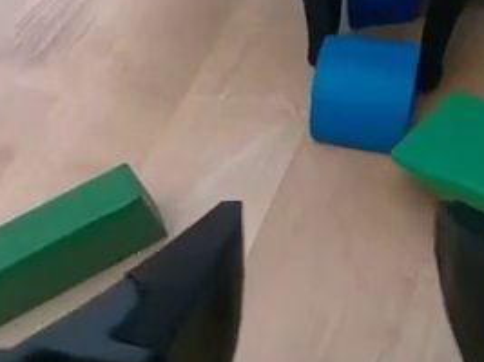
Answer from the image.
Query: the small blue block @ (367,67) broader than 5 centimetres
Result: No
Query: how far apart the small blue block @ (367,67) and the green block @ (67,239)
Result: 10 centimetres
